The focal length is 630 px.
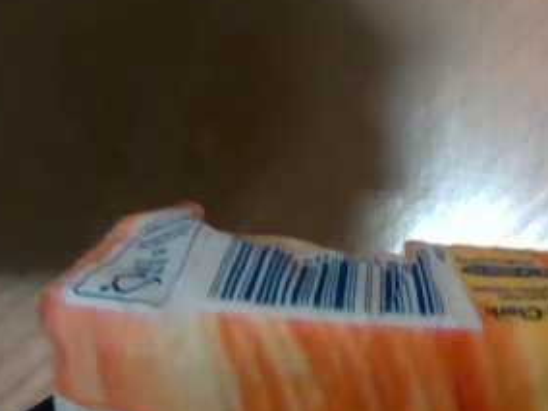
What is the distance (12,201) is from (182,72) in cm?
3.5

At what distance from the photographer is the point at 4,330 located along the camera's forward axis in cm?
11.7

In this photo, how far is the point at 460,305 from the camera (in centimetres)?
6.3

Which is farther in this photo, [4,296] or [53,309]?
[4,296]

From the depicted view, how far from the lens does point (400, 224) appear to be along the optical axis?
117mm

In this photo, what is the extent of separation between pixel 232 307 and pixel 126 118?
5.1cm

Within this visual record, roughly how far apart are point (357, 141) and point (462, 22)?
0.090ft

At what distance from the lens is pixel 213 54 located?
0.333 ft

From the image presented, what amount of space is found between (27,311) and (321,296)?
7.0 cm

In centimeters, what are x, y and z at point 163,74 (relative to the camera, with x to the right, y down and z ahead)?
(-1.7, -2.1, 10.2)

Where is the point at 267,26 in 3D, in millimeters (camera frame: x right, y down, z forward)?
(-1, -29, 100)

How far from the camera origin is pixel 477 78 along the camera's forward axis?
10.7 cm

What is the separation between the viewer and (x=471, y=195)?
117 mm

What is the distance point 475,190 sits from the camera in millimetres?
116

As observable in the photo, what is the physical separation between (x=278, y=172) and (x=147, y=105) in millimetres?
25

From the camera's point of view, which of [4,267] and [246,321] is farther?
[4,267]

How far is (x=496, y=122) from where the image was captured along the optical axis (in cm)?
11.1

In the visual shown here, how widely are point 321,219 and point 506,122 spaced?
0.127 ft

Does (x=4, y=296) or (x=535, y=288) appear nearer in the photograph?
(x=535, y=288)

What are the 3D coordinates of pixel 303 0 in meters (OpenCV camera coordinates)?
(0.005, -0.033, 0.099)

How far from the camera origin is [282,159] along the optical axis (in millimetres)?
110
